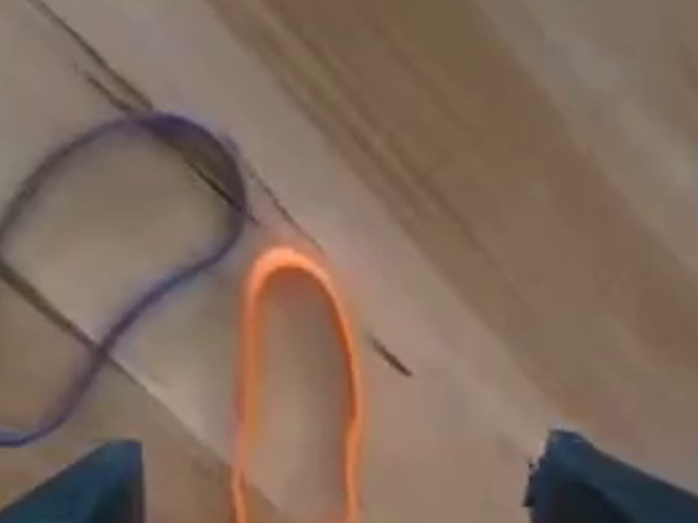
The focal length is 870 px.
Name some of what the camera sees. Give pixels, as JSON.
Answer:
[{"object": "orange band", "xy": [296, 433]}]

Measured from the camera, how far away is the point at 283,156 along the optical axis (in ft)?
0.488

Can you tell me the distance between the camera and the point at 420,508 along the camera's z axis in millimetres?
175

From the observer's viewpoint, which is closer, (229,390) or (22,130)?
(22,130)

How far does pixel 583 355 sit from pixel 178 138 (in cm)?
8.5

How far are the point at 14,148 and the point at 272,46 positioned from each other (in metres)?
0.046

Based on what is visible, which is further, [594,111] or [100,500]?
[594,111]

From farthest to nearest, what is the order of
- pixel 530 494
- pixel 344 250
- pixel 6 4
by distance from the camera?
1. pixel 530 494
2. pixel 344 250
3. pixel 6 4

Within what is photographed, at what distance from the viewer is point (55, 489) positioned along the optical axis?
3.25 inches

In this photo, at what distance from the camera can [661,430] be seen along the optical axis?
0.176m

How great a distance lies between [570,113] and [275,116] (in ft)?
0.163

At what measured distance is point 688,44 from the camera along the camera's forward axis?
0.497ft

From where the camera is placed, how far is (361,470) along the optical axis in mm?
171

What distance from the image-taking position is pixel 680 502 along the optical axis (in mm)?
86

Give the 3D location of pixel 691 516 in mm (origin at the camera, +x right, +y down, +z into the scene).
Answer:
(32, 24, 83)

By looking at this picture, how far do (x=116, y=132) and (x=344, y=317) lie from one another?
0.170ft

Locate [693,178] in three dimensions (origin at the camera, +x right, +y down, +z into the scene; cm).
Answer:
(6.0, -1.4, 15.9)

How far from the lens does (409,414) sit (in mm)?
168
